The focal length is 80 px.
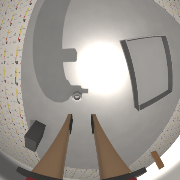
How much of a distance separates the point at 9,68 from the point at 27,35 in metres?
1.14

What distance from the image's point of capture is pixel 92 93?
0.24 m

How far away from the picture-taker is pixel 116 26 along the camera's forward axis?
18.3 cm

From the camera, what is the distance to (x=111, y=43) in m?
0.20

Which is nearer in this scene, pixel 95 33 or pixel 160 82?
pixel 95 33

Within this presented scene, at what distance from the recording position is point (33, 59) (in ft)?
0.65

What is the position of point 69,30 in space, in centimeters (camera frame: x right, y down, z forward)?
(-5.2, -15.9, 18.2)

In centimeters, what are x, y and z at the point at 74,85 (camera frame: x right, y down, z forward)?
(-4.2, -1.3, 23.1)

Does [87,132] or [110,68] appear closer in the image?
[110,68]

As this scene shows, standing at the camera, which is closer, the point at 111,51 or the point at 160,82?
the point at 111,51

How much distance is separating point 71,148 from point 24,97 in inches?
12.10

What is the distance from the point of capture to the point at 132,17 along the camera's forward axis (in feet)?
0.56

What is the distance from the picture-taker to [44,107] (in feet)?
0.82

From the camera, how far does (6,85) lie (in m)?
0.86

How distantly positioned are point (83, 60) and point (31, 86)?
18.5cm

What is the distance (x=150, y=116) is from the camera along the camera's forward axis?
11.37 inches

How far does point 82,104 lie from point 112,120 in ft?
0.40
